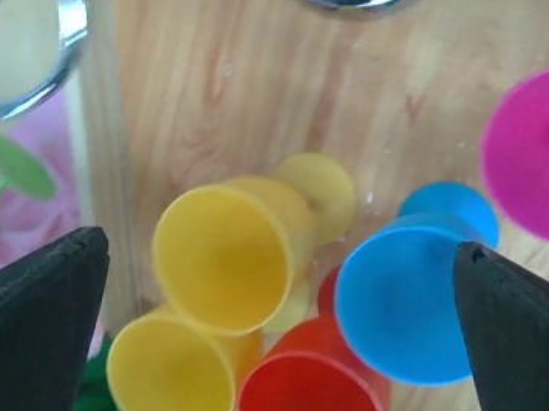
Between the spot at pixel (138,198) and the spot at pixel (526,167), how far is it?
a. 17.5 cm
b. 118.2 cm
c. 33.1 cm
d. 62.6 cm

c

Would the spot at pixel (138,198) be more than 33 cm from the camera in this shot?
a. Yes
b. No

a

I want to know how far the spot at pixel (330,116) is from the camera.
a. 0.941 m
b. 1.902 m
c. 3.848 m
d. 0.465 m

d

